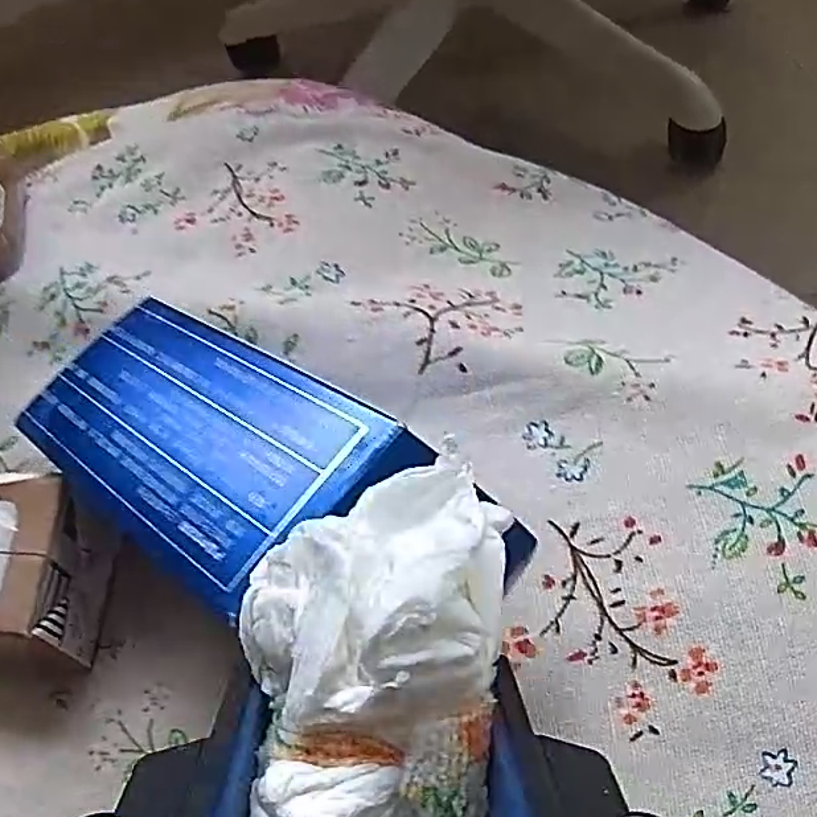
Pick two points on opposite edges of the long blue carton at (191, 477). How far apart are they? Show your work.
True size: about 5.7 cm
Endpoints: (136, 542), (290, 363)
Size in pixels = sqrt((290 - 136)^2 + (542 - 363)^2) = 236 px
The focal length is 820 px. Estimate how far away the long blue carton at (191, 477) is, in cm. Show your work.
Distance from the camera = focal length * true size / size in pixels = 820 * 5.7 / 236 = 19.8 cm
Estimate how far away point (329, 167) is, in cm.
31.7
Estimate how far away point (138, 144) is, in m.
0.343
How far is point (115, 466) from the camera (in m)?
0.197
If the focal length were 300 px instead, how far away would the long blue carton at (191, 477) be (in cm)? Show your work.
Distance from the camera = focal length * true size / size in pixels = 300 * 5.7 / 236 = 7.2 cm
